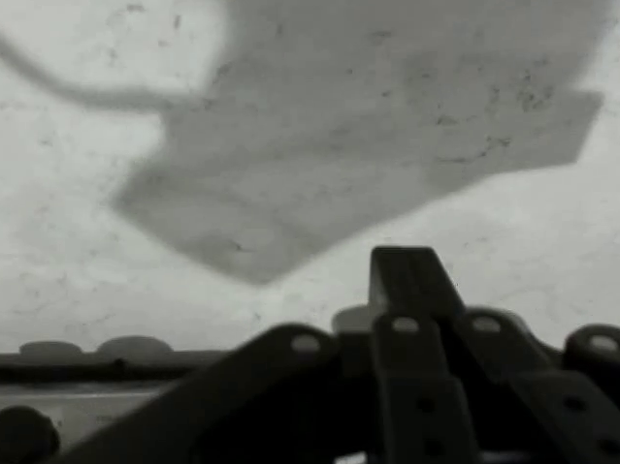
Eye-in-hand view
Prompt: At what distance from the camera does pixel (483, 268) appear?
[a] 0.153 meters
[b] 0.295 meters
Response: [b]

Prompt: What is the depth value of the round black knob at (16, 444)?
[a] 0.436 meters
[b] 0.263 meters
Response: [b]

Prompt: Depth estimate for pixel (216, 356), please.
[a] 0.323 meters
[b] 0.174 meters
[c] 0.050 meters
[d] 0.093 meters
Response: [a]

Prompt: How far into the scene is pixel (112, 246), counting from the camera?
[a] 0.072 meters
[b] 0.167 meters
[c] 0.110 meters
[d] 0.253 meters
Response: [d]

Prompt: Pick the farther one: pixel (340, 175) or pixel (92, 327).
[a] pixel (92, 327)
[b] pixel (340, 175)
Response: [a]

Prompt: Could you work out the distance between pixel (75, 270) and the round black knob at (16, 444)?
[a] 0.045 meters
[b] 0.107 meters
[c] 0.069 meters
Response: [c]

